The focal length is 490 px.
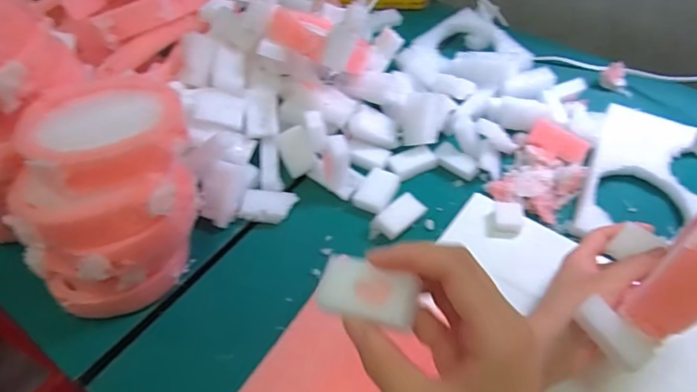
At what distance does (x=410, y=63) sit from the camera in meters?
0.53

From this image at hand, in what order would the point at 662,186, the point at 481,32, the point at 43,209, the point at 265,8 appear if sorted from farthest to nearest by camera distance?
the point at 481,32
the point at 265,8
the point at 662,186
the point at 43,209

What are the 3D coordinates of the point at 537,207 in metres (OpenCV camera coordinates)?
(0.170, 0.010, 0.424)

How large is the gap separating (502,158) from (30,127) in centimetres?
38.7

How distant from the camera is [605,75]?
1.745 feet

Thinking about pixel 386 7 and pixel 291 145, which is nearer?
pixel 291 145

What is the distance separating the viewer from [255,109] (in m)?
0.46

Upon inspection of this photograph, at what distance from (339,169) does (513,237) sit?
16.3 centimetres

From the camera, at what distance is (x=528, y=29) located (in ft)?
2.41

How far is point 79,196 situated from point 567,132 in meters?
0.41

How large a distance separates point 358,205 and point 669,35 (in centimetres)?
51.9

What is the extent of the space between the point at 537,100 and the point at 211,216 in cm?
33.4

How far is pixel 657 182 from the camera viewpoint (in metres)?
0.43

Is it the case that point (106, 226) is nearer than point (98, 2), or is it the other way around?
point (106, 226)

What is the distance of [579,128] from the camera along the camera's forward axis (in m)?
0.47

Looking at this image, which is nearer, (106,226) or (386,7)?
(106,226)

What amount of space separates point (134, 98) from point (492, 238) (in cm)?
30.9

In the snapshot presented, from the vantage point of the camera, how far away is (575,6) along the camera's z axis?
68.0 cm

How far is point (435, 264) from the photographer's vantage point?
205mm

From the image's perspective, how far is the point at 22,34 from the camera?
354 millimetres

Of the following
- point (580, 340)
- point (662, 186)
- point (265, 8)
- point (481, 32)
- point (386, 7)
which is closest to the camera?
point (580, 340)

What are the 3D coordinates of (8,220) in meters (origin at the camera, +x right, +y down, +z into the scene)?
(-0.213, 0.015, 0.331)

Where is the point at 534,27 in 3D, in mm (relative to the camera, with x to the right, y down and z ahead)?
(293, -264, 729)
